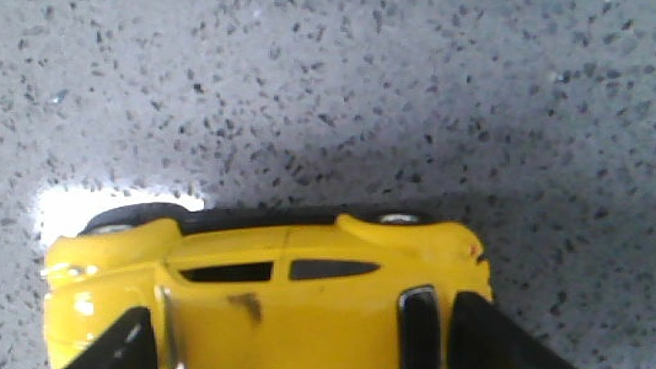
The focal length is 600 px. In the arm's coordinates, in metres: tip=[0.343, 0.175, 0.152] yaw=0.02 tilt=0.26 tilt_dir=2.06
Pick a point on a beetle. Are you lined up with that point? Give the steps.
Beetle: pixel (290, 330)
Going straight down, the gripper lands at: (312, 346)
Gap right in the picture ≈ -0.004 m
Gap up in the picture ≈ 0.004 m
Picture right, in the arm's axes = (cos(yaw), sin(yaw)) = (cos(0.02), sin(0.02)) = (1.000, 0.020)
Picture up, in the arm's axes = (-sin(yaw), cos(yaw)) = (-0.020, 1.000)
Move = gap right * picture right + gap up * picture up = -0.004 * (1.000, 0.020) + 0.004 * (-0.020, 1.000) = (-0.004, 0.004) m
Target = tip + move = (0.343, 0.175) + (-0.004, 0.004) = (0.339, 0.179) m
Length of the move = sqrt((-0.004)^2 + 0.004^2) = 0.006 m
Lined up (within 0.02 m)? 0.006 < 0.02, so yes
